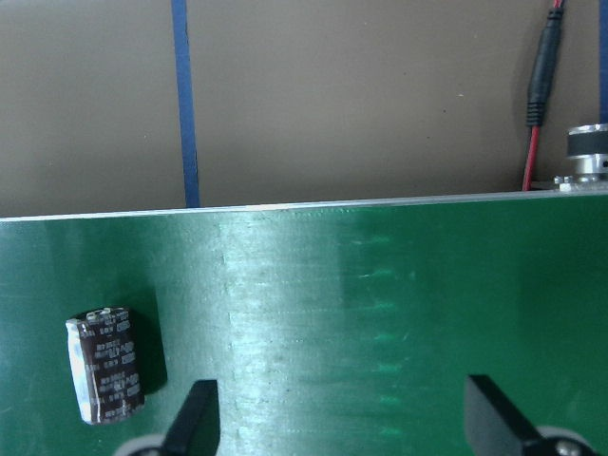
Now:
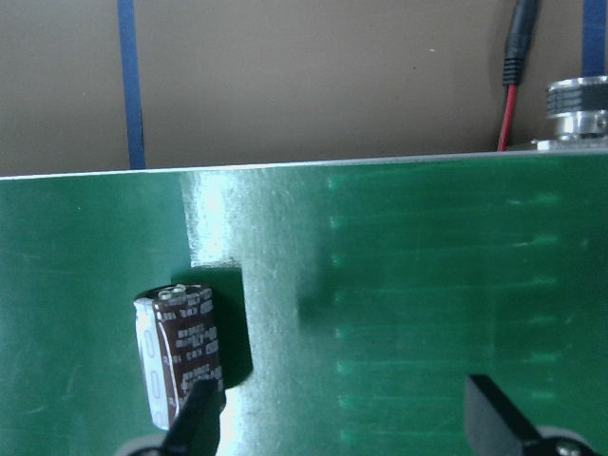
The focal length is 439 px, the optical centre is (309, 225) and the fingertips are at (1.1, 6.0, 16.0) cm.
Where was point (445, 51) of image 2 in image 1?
[472, 96]
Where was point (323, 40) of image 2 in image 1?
[361, 87]
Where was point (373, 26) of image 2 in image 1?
[407, 74]
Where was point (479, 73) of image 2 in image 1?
[504, 115]
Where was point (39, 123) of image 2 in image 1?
[103, 163]
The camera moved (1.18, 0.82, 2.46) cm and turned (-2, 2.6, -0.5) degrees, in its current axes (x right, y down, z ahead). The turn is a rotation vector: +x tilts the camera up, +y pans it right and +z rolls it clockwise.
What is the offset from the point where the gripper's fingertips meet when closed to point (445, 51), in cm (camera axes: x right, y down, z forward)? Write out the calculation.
In image 1: (472, 96)
Lens distortion: small
Without the rotation = (472, 96) rotated by (2, -2.6, 0.5) degrees = (452, 83)
Shift in y = 83 - 51 = 32 px
Pixels from centre = 83 - 225 = -142 px
Depth = (focal length · move down - pixels from centre · move ahead) / shift = (439 · 0.82 - (-142) · 2.46) / 32 = (359.98 - (-349.32)) / 32 = 709.3 / 32 = 22.2 cm
Right of the camera = (x - centre x) · depth / focal length = (445 - 309) · 22.2 / 439 = 6.9 cm
Down from the camera = (y - centre y) · depth / focal length = (51 - 225) · 22.2 / 439 = -8.8 cm
From the fingertips = (right, down, depth) - fingertips = (6.9, -8.8, 22.2) - (1.1, 6.0, 16.0) = (5.8, -14.8, 6.2) cm
Between the fingers? no
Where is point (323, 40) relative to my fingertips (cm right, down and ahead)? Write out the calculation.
In image 1: (361, 87)
Lens distortion: small
Without the rotation = (361, 87) rotated by (2, -2.6, 0.5) degrees = (343, 71)
Shift in y = 71 - 40 = 31 px
Pixels from centre = 71 - 225 = -154 px
Depth = (focal length · move down - pixels from centre · move ahead) / shift = (439 · 0.82 - (-154) · 2.46) / 31 = (359.98 - (-378.84)) / 31 = 738.82 / 31 = 23.8 cm
Right of the camera = (x - centre x) · depth / focal length = (323 - 309) · 23.8 / 439 = 0.8 cm
Down from the camera = (y - centre y) · depth / focal length = (40 - 225) · 23.8 / 439 = -10.0 cm
From the fingertips = (right, down, depth) - fingertips = (0.8, -10.0, 23.8) - (1.1, 6.0, 16.0) = (-0.3, -16.0, 7.8) cm
Between the fingers? no
